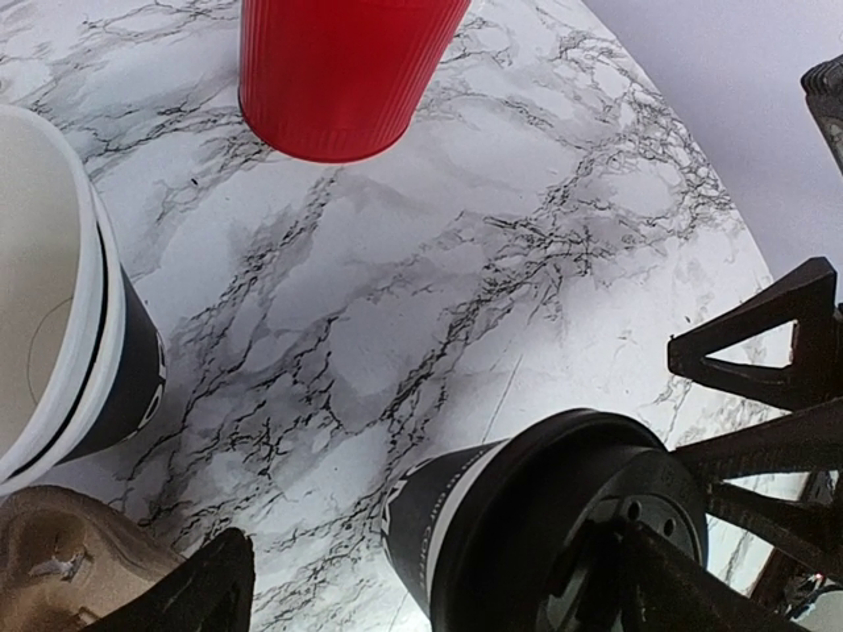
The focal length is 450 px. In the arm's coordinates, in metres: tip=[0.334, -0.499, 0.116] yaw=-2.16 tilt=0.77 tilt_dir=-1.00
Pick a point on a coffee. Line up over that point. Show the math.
Coffee: at (455, 520)
Spot straight below the gripper: (433, 556)
Offset right in the image: about 0.003 m
Offset up in the image: about 0.009 m
Image right, in the arm's axes = (cos(yaw), sin(yaw)) = (cos(-2.16), sin(-2.16)) = (-0.556, -0.831)
Image up, in the arm's axes = (-sin(yaw), cos(yaw)) = (0.831, -0.556)
Move = offset right * image right + offset up * image up = 0.003 * (-0.556, -0.831) + 0.009 * (0.831, -0.556) = (0.006, -0.007) m
New position = tip + move = (0.334, -0.499) + (0.006, -0.007) = (0.340, -0.506) m
Distance to move = sqrt(0.006^2 + (-0.007)^2) = 0.009 m
Lined up before the move (within 0.02 m)? 0.009 < 0.02, so yes
